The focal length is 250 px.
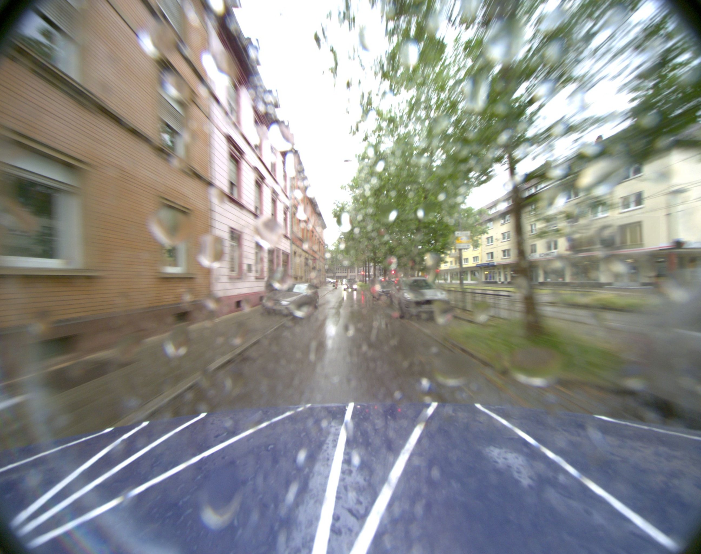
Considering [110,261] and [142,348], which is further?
[142,348]

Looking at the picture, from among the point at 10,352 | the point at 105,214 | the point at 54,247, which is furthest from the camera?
the point at 105,214

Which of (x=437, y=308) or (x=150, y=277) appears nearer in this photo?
(x=150, y=277)

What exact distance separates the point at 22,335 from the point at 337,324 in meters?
6.95

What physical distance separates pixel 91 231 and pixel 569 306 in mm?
17187

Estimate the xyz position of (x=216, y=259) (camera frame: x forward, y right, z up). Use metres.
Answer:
(8.87, -4.86, 0.75)

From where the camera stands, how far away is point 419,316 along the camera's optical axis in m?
8.56

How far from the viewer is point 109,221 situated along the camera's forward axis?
495 centimetres

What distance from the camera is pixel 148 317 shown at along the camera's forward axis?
5721 millimetres

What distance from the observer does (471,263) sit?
50.3m

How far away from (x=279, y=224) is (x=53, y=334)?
14.0 metres

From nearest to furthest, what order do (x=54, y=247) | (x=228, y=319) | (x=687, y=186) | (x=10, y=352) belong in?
(x=10, y=352), (x=54, y=247), (x=228, y=319), (x=687, y=186)

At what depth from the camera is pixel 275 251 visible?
53.1 feet

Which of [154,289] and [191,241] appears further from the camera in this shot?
[191,241]

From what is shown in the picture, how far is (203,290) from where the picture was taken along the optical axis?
8104mm

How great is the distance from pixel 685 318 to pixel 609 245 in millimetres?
31845

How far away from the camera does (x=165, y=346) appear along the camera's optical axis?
5706 mm

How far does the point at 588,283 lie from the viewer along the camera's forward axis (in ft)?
84.8

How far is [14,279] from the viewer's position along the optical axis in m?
3.66

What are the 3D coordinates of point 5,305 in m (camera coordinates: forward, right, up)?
(3.42, -4.81, -0.36)

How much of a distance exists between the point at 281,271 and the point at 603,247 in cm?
3071

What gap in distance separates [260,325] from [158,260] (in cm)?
369

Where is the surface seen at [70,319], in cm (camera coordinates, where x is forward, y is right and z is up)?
(422, -482, -68)
